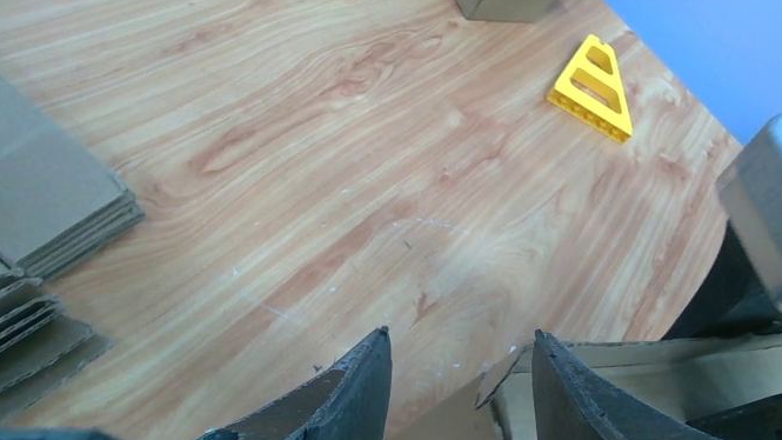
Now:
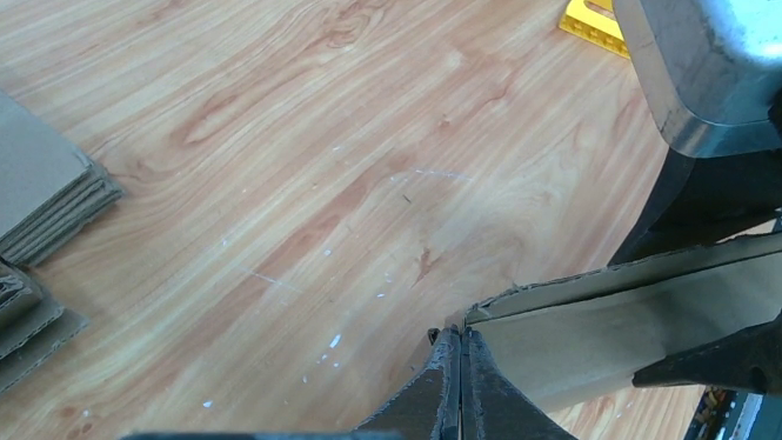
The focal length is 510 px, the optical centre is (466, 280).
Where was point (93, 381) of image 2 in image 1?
[97, 402]
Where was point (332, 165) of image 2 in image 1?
[340, 206]
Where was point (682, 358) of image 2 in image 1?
moved
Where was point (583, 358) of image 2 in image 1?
hidden
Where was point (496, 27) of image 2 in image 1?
[493, 93]
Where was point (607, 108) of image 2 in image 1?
[585, 177]
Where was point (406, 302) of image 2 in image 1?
[403, 343]
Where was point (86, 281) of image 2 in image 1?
[96, 300]
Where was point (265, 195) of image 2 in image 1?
[276, 230]
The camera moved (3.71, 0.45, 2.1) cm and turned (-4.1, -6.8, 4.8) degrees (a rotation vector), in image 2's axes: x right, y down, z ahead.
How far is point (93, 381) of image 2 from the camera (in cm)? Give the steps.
Match in image 1: (97, 402)
Lens distortion: small
With the camera's turn undone = (97, 402) rotated by (4.1, 6.8, -4.8) degrees = (196, 382)
Shift in x = 196 - 93 = 103 px
Pixels from centre = 196 - 466 = -270 px
Depth = (focal length · move right - pixels from centre · move ahead) / shift = (510 · 3.71 - (-270) · 2.1) / 103 = (1892.1 - (-567)) / 103 = 2459.1 / 103 = 23.9 cm
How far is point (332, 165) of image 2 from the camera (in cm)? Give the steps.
Match in image 1: (340, 206)
Lens distortion: small
With the camera's turn undone = (340, 206) rotated by (4.1, 6.8, -4.8) degrees = (394, 179)
Shift in x = 394 - 332 = 62 px
Pixels from centre = 394 - 466 = -72 px
Depth = (focal length · move right - pixels from centre · move ahead) / shift = (510 · 3.71 - (-72) · 2.1) / 62 = (1892.1 - (-151.2)) / 62 = 2043.3 / 62 = 33.0 cm
